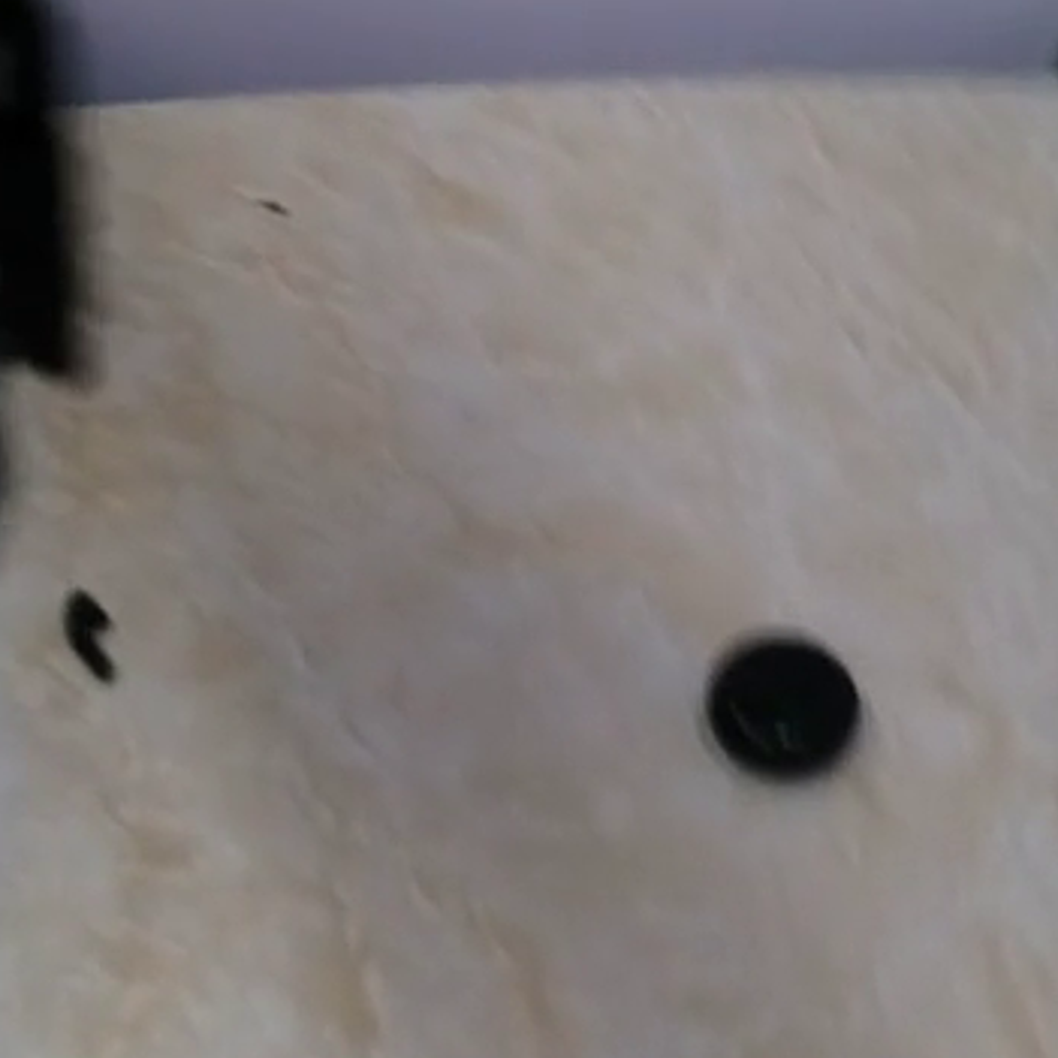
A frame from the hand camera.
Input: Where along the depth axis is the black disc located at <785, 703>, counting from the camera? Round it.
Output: Roughly 19 in
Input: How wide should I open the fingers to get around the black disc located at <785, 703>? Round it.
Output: Roughly 2 in
